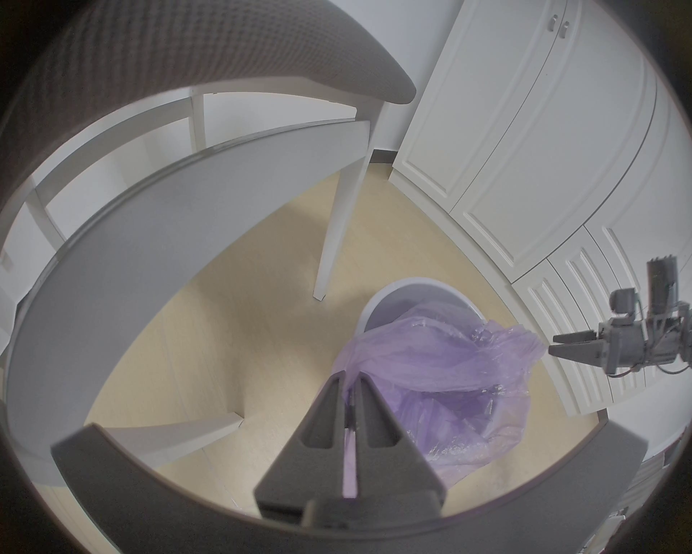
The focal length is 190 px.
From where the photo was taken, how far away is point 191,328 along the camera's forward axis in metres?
0.340

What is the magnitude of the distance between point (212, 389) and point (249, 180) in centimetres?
41.3

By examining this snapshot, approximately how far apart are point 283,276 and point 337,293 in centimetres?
14.9

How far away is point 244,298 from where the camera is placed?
16.37 inches

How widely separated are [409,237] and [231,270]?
629 mm

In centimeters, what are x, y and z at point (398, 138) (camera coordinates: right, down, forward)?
(33.4, -87.3, 97.1)

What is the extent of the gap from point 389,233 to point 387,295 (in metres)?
0.510

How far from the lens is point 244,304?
408 mm

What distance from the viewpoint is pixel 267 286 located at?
448 mm

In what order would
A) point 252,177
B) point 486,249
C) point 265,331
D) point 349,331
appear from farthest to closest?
point 486,249
point 349,331
point 265,331
point 252,177

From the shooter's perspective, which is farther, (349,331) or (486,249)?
(486,249)

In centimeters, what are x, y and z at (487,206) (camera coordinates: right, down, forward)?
(55.5, -28.0, 58.9)

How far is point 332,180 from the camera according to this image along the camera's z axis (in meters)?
0.812

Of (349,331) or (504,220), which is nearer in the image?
(349,331)

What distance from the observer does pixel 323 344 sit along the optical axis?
1.335 feet

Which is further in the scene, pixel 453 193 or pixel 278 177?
pixel 453 193

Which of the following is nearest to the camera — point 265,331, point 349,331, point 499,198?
point 265,331

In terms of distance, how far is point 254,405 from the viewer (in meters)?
0.300

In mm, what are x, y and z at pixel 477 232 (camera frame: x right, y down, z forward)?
(550, -189, 659)

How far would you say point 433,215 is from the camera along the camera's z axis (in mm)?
824

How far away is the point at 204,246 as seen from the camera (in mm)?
65

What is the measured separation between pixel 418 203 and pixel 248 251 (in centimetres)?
80.6

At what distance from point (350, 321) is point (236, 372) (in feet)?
0.934
